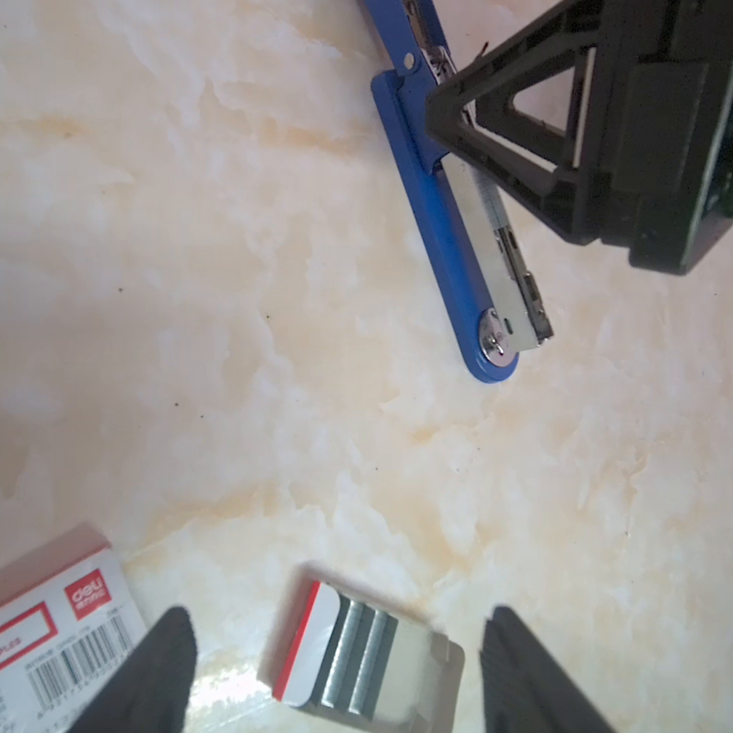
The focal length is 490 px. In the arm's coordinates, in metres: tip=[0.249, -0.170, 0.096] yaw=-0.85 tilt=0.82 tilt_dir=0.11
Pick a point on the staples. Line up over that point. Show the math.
Staples: at (362, 664)
Going straight down, the gripper lands at: (195, 554)
Gap right in the image ≈ 0.065 m
Gap up in the image ≈ -0.044 m
Image right, in the arm's axes = (cos(yaw), sin(yaw)) = (cos(-0.85), sin(-0.85)) = (0.660, -0.751)
Image up, in the arm's axes = (-sin(yaw), cos(yaw)) = (0.751, 0.660)
Move = gap right × image right + gap up × image up = 0.065 × (0.660, -0.751) + (-0.044) × (0.751, 0.660) = (0.010, -0.078) m
Goal = tip + move = (0.249, -0.170) + (0.010, -0.078) = (0.259, -0.248) m
Length of the move = √(0.010² + (-0.078)²) = 0.079 m
Lined up before the move (within 0.02 m)? 0.079 ≥ 0.02, so no
